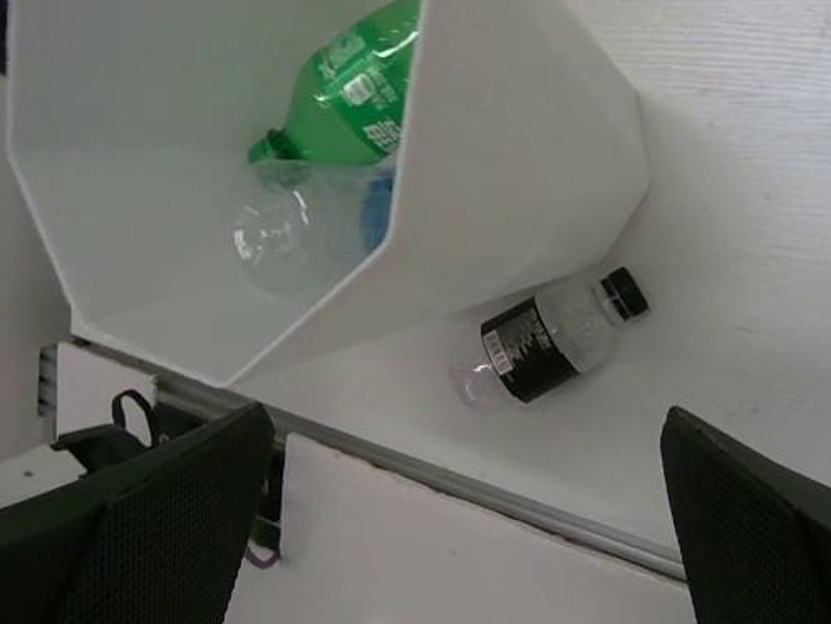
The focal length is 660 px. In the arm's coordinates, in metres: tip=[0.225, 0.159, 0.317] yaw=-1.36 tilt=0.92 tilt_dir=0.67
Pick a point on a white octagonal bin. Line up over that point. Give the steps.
White octagonal bin: at (163, 42)
Going straight down, the gripper lands at: (730, 331)
Gap right in the picture ~ -0.218 m
Gap up in the picture ~ 0.142 m
Picture right, in the arm's axes = (cos(yaw), sin(yaw)) = (cos(-1.36), sin(-1.36)) = (0.209, -0.978)
Picture up, in the arm's axes = (-sin(yaw), cos(yaw)) = (0.978, 0.209)
Move = gap right * picture right + gap up * picture up = -0.218 * (0.209, -0.978) + 0.142 * (0.978, 0.209) = (0.093, 0.243) m
New position = tip + move = (0.225, 0.159) + (0.093, 0.243) = (0.318, 0.402) m
Length of the move = sqrt(0.093**2 + 0.243**2) = 0.260 m
Lined up before the move (within 0.02 m)? 0.260 >= 0.02, so no
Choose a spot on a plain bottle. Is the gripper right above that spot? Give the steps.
Plain bottle: at (553, 336)
Going straight down, the gripper lands at: (730, 331)
Gap right in the picture ~ -0.094 m
Gap up in the picture ~ -0.003 m
Picture right, in the arm's axes = (cos(yaw), sin(yaw)) = (cos(-1.36), sin(-1.36)) = (0.209, -0.978)
Picture up, in the arm's axes = (-sin(yaw), cos(yaw)) = (0.978, 0.209)
Move = gap right * picture right + gap up * picture up = -0.094 * (0.209, -0.978) + (-0.003) * (0.978, 0.209) = (-0.023, 0.091) m
New position = tip + move = (0.225, 0.159) + (-0.023, 0.091) = (0.202, 0.250) m
Length of the move = sqrt((-0.023)**2 + 0.091**2) = 0.094 m
Lined up (within 0.02 m)? 0.094 >= 0.02, so no
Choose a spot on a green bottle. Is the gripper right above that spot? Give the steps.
Green bottle: at (345, 114)
Going straight down, the gripper lands at: (730, 331)
Gap right in the picture ~ -0.152 m
Gap up in the picture ~ 0.111 m
Picture right, in the arm's axes = (cos(yaw), sin(yaw)) = (cos(-1.36), sin(-1.36)) = (0.209, -0.978)
Picture up, in the arm's axes = (-sin(yaw), cos(yaw)) = (0.978, 0.209)
Move = gap right * picture right + gap up * picture up = -0.152 * (0.209, -0.978) + 0.111 * (0.978, 0.209) = (0.077, 0.172) m
New position = tip + move = (0.225, 0.159) + (0.077, 0.172) = (0.302, 0.331) m
Length of the move = sqrt(0.077**2 + 0.172**2) = 0.188 m
Lined up (within 0.02 m)? 0.188 >= 0.02, so no
